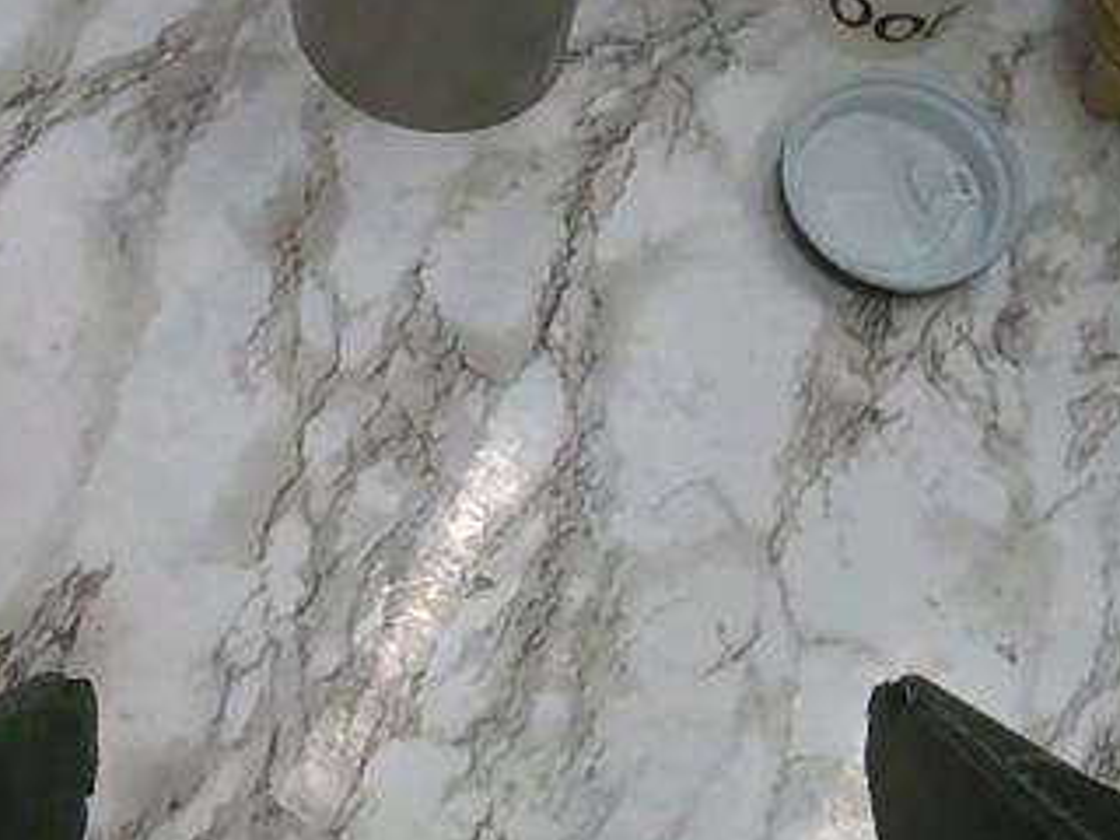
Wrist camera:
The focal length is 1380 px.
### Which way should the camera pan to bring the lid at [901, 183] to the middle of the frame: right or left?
right

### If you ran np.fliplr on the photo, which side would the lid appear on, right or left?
left

